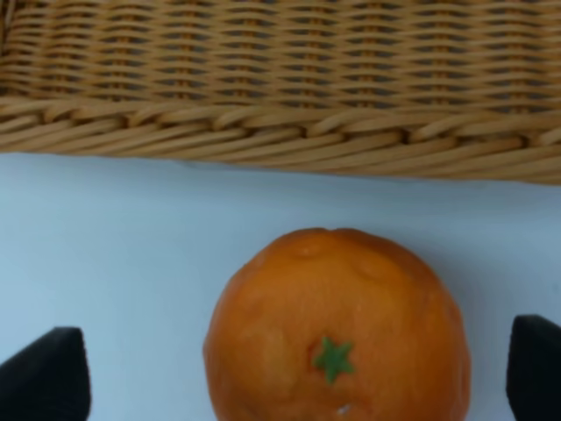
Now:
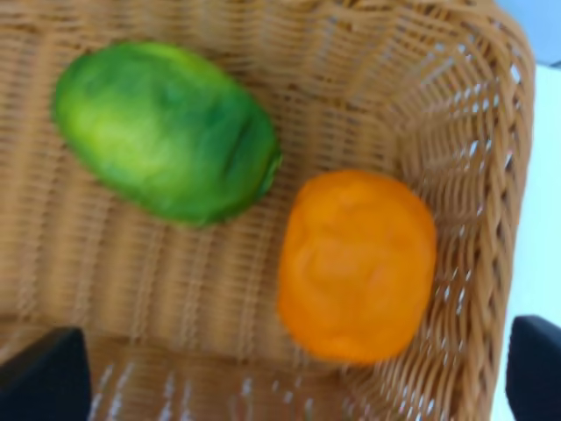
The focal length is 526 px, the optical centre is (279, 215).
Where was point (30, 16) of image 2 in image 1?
out of view
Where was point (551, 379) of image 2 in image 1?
on the gripper
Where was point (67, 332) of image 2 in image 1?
on the gripper
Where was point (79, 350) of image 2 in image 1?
on the gripper
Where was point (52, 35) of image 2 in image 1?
out of view
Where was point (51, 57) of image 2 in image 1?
out of view
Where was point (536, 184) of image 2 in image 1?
out of view
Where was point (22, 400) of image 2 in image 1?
on the gripper
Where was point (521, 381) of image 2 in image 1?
on the gripper
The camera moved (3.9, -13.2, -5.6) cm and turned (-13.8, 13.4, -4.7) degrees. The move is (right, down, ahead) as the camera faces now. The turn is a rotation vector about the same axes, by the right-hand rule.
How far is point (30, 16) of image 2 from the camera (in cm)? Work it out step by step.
Same point in image 1: out of view, so can't triangulate
Estimated depth: about 23.9 cm
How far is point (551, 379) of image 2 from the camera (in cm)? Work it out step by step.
Same point in image 1: it moves with the camera, so can't triangulate
Estimated depth: about 9.8 cm
